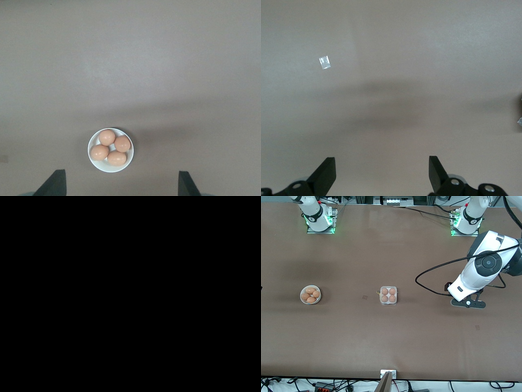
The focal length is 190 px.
Query: Quick one: lateral offset from the jaws to the bowl near (111, 150)? A rough figure will do. Reply in plain English.
Result: Roughly 6 cm left for the bowl near (111, 150).
Query: depth of the bowl near (111, 150)
A rough figure will do. Reply in plain English.
Result: Roughly 52 cm from the viewpoint.
